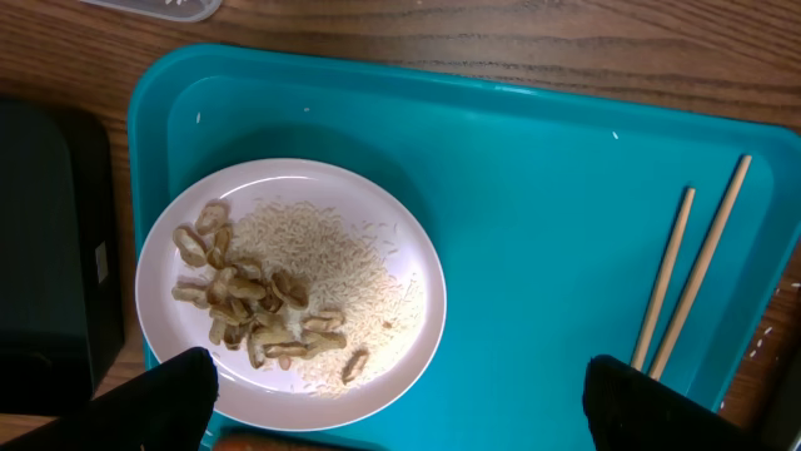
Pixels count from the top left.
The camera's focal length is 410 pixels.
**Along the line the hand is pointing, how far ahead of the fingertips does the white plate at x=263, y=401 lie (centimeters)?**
The white plate at x=263, y=401: 12.7 cm.

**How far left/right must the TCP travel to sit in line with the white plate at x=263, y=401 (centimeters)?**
My estimate is 9.5 cm left.

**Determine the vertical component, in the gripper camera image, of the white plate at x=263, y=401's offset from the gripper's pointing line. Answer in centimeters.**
You need 15.9 cm down.

